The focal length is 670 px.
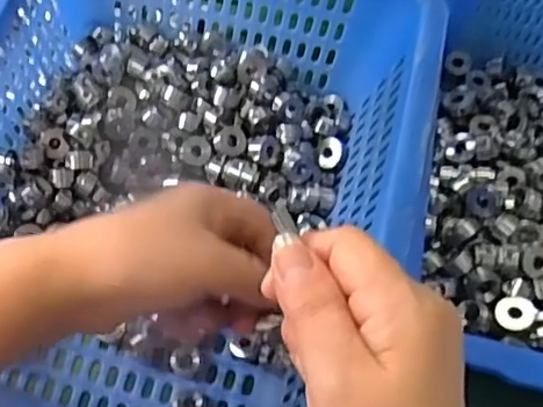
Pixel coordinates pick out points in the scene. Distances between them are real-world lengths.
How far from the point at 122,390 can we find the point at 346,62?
0.274 m

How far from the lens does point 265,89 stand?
45.3 centimetres

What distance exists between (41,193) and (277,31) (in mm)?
202

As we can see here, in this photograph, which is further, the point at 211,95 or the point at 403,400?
the point at 211,95

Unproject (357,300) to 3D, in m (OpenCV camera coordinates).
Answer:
(0.031, 0.037, 0.261)

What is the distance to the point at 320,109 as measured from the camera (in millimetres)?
486

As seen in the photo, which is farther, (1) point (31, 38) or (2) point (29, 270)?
(1) point (31, 38)

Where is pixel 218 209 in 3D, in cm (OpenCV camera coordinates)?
(-2.7, 0.3, 32.8)

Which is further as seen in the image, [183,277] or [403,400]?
[183,277]

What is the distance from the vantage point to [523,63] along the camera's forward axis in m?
0.545

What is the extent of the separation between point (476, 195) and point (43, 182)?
0.273 meters

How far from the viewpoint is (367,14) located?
1.526 feet

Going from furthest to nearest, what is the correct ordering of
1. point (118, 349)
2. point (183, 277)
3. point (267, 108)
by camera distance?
point (267, 108) → point (118, 349) → point (183, 277)

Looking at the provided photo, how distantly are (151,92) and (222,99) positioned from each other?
0.047 metres

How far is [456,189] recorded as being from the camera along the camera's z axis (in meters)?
0.456

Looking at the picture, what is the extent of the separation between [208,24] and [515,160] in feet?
0.752

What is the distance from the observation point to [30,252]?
0.885 ft

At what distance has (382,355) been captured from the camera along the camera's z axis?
0.817 ft

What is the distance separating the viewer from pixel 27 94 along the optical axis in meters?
0.433

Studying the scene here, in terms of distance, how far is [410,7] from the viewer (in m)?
0.448

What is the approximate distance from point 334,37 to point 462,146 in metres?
0.114

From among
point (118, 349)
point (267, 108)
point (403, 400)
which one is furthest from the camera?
point (267, 108)

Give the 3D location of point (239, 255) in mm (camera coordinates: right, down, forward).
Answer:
(-15, 24, 304)
